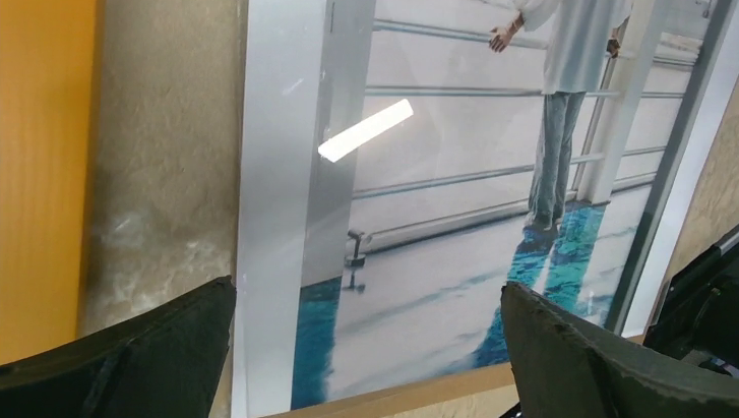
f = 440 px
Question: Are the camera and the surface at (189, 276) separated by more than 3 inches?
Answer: Yes.

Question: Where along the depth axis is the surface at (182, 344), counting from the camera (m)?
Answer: About 0.109 meters from the camera.

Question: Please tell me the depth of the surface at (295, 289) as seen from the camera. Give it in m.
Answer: Close to 0.195 meters.

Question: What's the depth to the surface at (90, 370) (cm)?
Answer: Close to 7.7 centimeters.

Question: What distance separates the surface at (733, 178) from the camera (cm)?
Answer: Roughly 31.7 centimeters from the viewpoint.

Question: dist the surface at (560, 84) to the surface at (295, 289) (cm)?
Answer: 16.4 centimeters or so.

